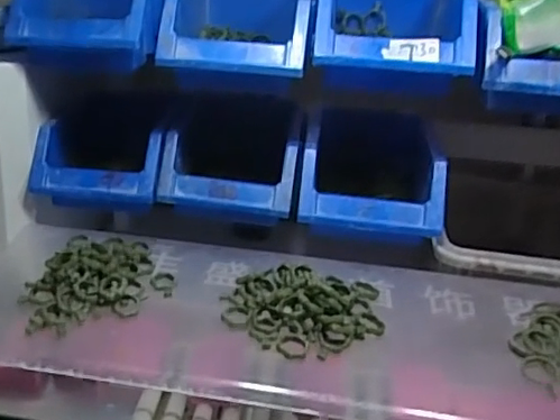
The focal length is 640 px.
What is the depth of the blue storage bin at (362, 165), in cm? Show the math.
Edges: (301, 172), (446, 172)
Actual size ≈ 14.1 cm
Size in pixels = 446 - 301 = 145 px
Depth = focal length · actual size / size in pixels = 640 · 14.1 / 145 = 62.2 cm
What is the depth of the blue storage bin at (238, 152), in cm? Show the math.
Edges: (161, 162), (298, 162)
Actual size ≈ 13.8 cm
Size in pixels = 298 - 161 = 137 px
Depth = focal length · actual size / size in pixels = 640 · 13.8 / 137 = 64.5 cm
